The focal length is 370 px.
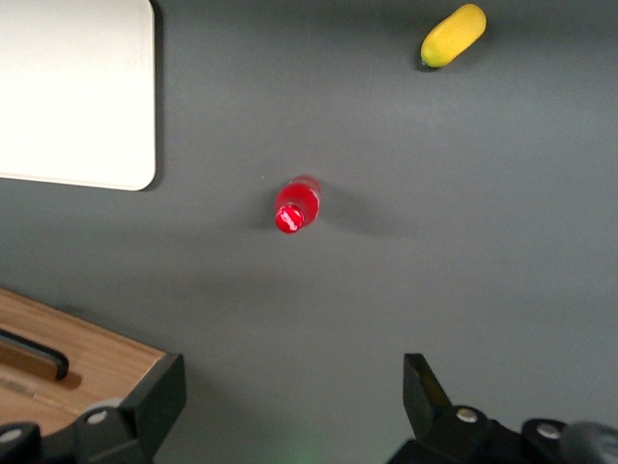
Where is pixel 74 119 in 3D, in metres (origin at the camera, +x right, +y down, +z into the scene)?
(-0.338, -0.160, 0.522)

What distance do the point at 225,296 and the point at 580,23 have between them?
61.1 cm

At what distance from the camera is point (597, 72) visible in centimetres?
48.3

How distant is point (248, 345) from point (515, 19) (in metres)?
0.59

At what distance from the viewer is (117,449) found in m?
0.08

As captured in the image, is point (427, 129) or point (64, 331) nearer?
point (427, 129)

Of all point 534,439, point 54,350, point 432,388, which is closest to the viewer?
point 534,439

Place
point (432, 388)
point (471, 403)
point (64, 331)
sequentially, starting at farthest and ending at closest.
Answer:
1. point (471, 403)
2. point (64, 331)
3. point (432, 388)

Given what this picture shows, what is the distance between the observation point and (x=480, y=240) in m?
0.54

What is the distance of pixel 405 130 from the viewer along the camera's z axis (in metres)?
0.51

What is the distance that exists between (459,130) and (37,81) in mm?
588

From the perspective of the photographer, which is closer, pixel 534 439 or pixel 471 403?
pixel 534 439

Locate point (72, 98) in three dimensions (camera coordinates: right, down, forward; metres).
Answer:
(-0.337, -0.188, 0.515)

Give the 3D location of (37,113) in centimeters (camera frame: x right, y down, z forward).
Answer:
(-39.2, -16.9, 52.3)

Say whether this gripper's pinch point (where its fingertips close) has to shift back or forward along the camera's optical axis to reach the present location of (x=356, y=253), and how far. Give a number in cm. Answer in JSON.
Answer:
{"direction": "forward", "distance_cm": 39.9}

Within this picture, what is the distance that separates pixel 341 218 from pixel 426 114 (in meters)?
0.18

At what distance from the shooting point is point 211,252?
0.56 m

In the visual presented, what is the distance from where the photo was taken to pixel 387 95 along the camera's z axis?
0.50 meters

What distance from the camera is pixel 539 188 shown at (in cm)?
52.1

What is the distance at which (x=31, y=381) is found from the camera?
0.46 metres

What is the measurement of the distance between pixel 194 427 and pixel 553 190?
0.69 metres

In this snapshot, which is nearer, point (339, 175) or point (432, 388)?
point (432, 388)

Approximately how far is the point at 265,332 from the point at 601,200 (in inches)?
20.85

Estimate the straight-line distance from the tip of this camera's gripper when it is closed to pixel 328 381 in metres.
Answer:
0.49

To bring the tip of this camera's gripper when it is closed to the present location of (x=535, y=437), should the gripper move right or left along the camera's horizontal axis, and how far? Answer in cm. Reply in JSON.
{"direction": "right", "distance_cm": 6.1}

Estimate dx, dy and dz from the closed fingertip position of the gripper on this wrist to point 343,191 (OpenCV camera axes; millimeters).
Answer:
(52, -111, 378)

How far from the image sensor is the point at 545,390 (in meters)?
0.60
